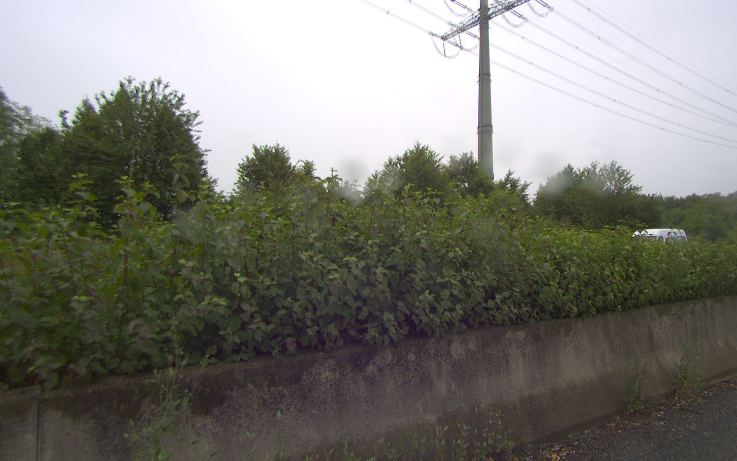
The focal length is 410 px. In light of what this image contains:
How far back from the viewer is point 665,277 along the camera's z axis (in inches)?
177

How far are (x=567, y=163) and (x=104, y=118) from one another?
49.3 meters

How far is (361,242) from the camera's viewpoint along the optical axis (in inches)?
118

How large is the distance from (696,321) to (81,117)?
104 feet

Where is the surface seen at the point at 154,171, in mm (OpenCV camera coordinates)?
(-13186, -3463, 25417)

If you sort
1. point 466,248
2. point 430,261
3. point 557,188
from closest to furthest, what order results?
point 430,261
point 466,248
point 557,188

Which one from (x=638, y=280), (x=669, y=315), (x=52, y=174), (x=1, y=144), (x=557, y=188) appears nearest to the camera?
(x=638, y=280)

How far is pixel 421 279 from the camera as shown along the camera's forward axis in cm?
302

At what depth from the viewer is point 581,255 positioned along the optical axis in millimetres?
3583

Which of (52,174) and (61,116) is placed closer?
(52,174)

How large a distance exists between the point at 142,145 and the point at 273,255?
24.8 meters

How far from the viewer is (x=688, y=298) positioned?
15.2 feet

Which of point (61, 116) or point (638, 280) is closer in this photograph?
point (638, 280)

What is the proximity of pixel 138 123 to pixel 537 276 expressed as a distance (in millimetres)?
27389

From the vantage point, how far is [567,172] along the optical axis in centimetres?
4773

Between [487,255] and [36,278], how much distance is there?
2.83 meters

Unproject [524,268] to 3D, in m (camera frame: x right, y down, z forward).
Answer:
(1.15, 0.27, 3.06)

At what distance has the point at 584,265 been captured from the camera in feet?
12.4

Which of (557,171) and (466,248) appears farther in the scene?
(557,171)

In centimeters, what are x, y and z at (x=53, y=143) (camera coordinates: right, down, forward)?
(-1801, -474, 2355)

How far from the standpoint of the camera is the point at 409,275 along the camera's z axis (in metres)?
2.76

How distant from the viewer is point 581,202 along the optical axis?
154 feet

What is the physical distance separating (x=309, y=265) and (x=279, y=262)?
0.19 m
